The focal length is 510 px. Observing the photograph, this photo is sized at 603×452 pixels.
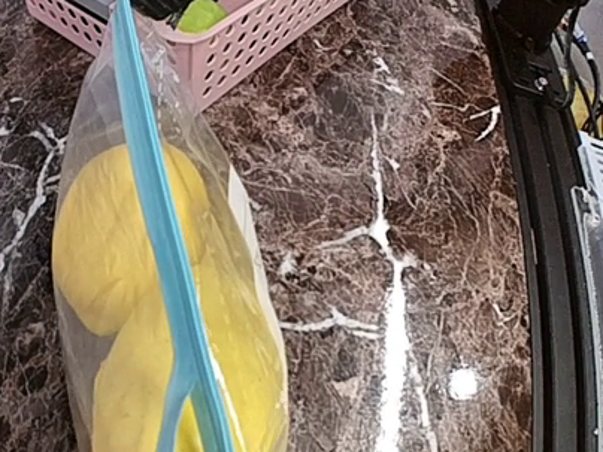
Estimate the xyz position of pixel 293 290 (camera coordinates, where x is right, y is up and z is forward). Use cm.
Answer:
(-0.5, -3.7, 29.5)

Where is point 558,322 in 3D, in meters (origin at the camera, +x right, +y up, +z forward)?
(0.181, -0.064, 0.323)

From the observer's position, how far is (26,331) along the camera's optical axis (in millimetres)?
249

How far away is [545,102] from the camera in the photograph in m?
0.434

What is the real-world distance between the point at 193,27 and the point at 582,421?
1.180 ft

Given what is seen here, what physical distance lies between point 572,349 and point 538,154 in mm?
165

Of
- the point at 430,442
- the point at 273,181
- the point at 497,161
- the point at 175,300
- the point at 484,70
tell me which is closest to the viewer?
the point at 175,300

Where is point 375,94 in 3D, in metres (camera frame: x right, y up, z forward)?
(0.059, 0.102, 0.389)

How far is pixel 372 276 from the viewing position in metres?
0.310

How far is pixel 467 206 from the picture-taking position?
13.90 inches

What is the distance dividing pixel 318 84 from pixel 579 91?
278mm

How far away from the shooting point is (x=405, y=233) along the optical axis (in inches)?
13.04

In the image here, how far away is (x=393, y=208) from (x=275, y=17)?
0.152 metres

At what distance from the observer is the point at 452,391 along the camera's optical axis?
28.4 cm

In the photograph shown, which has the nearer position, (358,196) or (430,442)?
(430,442)

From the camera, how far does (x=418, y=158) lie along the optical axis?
36.5 cm

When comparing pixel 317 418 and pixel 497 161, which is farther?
pixel 497 161

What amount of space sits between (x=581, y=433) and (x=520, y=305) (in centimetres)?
9.7

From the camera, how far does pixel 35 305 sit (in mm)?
257

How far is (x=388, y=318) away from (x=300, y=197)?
0.094m

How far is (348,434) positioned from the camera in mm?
260

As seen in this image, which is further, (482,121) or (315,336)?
(482,121)

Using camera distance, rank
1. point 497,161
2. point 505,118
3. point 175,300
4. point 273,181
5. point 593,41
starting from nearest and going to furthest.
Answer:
point 175,300, point 273,181, point 497,161, point 505,118, point 593,41
